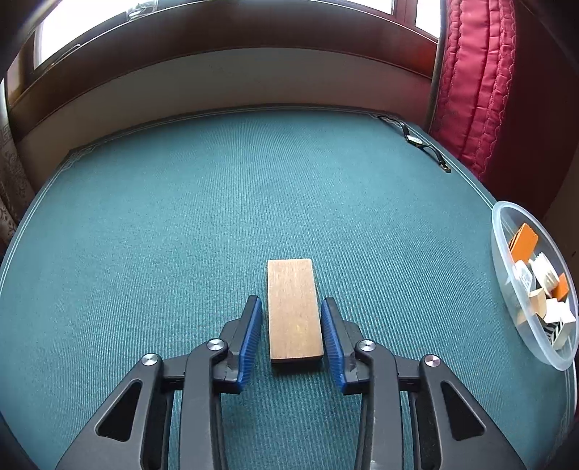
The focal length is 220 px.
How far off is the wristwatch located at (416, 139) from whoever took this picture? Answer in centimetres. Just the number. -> 31.0
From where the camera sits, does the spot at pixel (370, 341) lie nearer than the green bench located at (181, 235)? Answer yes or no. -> Yes.
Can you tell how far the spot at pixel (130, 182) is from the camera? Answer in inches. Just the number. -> 7.9
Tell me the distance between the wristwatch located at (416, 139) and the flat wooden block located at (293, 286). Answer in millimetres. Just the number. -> 352
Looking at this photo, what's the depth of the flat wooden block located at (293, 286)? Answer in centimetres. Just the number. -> 12.3
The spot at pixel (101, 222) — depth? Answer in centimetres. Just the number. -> 16.2
